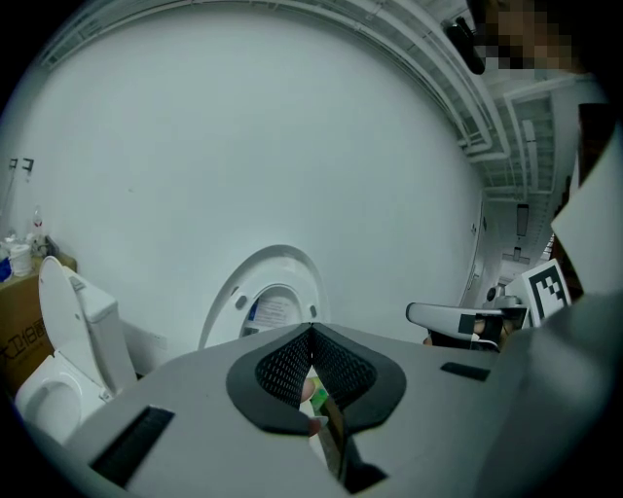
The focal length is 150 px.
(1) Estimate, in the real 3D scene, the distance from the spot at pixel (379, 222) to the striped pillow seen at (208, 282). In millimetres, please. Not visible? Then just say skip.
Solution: skip
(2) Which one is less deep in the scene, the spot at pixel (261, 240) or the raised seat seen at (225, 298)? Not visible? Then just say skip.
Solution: the raised seat seen at (225, 298)
